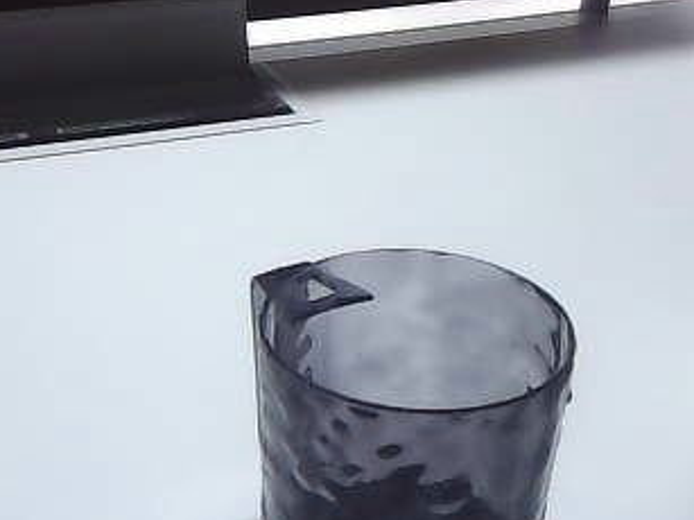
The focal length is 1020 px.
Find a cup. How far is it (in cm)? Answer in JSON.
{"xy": [412, 367], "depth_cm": 29.5}
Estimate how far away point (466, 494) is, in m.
0.231
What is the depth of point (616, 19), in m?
0.824
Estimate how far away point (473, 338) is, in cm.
28.2
